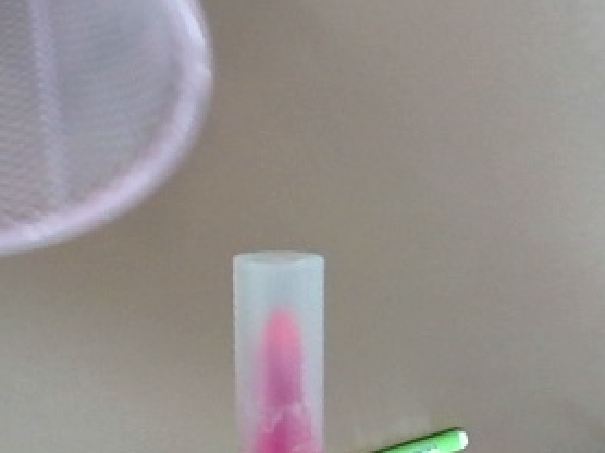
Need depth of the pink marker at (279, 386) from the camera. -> Maybe 0.140 m.
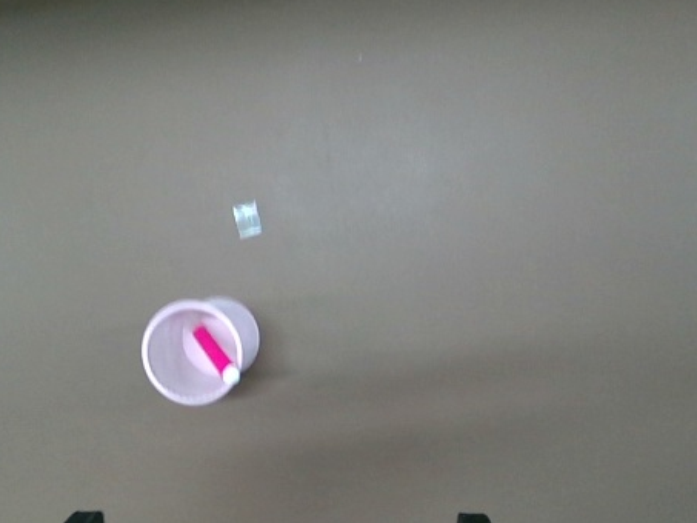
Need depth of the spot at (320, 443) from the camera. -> Maybe 0.606 m.
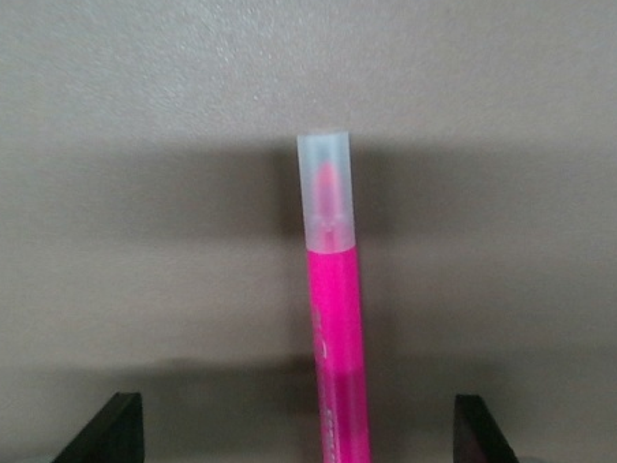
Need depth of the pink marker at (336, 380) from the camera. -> Maybe 0.171 m.
